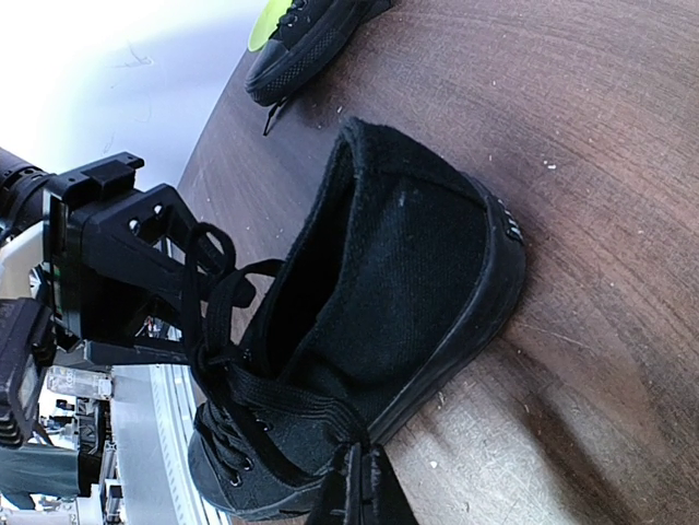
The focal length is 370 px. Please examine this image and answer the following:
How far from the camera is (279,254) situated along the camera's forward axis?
25.4cm

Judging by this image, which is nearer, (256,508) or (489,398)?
(489,398)

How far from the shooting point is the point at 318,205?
113 millimetres

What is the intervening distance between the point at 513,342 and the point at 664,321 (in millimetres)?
54

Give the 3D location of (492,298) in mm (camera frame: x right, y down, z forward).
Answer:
(42, 12, 109)

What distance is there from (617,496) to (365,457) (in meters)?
0.083

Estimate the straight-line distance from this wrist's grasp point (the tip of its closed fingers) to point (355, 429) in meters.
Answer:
0.024

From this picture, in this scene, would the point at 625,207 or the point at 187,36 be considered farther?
the point at 187,36

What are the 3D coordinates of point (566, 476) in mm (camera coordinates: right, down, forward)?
(69, 71, 93)

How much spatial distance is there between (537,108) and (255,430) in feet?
0.554

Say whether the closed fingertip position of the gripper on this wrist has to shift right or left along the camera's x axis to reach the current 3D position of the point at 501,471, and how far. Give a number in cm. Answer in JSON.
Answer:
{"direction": "right", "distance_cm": 5.1}

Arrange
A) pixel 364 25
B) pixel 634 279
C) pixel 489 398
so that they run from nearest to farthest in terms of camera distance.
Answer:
1. pixel 634 279
2. pixel 489 398
3. pixel 364 25

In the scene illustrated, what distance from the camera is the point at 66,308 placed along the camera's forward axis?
0.141 metres

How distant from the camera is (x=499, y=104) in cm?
14.6

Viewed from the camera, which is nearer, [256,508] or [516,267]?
[516,267]

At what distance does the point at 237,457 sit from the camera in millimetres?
163

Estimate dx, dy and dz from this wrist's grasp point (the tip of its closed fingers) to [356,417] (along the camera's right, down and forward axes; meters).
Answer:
(-0.001, -0.001, 0.027)

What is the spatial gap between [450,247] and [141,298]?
167 millimetres

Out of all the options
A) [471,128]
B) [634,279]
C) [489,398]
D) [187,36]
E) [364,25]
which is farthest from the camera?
[187,36]

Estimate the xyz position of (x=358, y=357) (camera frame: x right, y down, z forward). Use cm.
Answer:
(0.1, 3.1, 11.7)

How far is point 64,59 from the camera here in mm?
402

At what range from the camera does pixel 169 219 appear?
17.3 centimetres

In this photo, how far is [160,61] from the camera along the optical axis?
18.86 inches

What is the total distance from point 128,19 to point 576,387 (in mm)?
670

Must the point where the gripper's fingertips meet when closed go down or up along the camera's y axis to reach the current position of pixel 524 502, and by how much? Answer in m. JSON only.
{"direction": "down", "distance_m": 0.029}

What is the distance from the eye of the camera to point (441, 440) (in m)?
0.132

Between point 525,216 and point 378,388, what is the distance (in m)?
0.082
